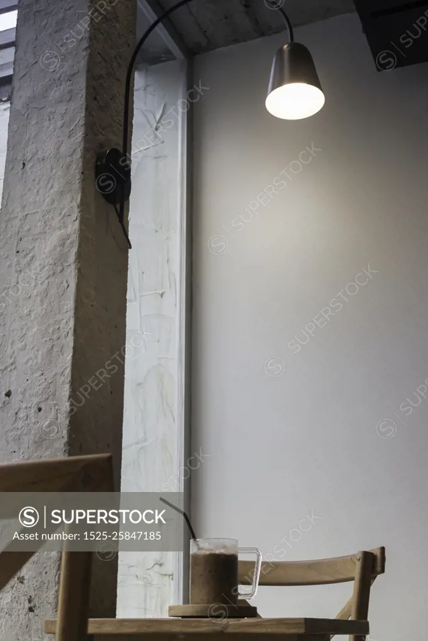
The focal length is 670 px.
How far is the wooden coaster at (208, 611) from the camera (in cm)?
120.4
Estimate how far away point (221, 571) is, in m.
1.304
